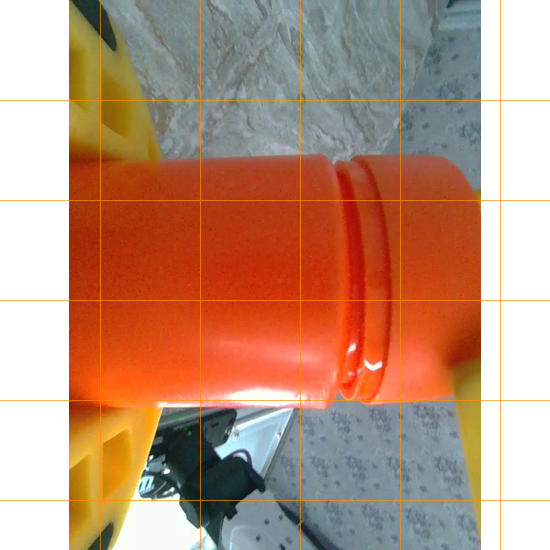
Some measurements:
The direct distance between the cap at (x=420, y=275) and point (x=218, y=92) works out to 0.333 m.
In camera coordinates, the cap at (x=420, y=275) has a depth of 0.050 m.
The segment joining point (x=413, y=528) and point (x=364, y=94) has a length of 0.718 m.
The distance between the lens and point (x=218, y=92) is 0.321 m.
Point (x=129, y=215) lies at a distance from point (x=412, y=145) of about 0.666 m.
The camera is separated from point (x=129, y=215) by 0.054 m.
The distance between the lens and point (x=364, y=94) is 0.467 m.
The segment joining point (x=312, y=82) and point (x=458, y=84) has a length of 0.335 m.
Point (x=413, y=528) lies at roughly 0.586 m from the camera.
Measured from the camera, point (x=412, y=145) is 0.612 m away.
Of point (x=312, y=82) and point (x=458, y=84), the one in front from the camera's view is point (x=312, y=82).
